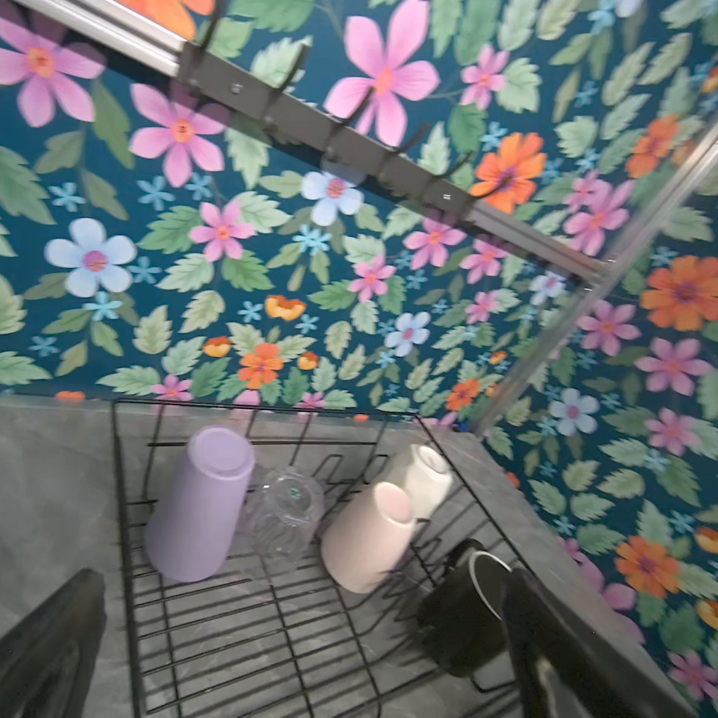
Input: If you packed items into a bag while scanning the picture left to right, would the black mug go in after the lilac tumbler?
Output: yes
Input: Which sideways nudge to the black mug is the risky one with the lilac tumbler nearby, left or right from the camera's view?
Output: left
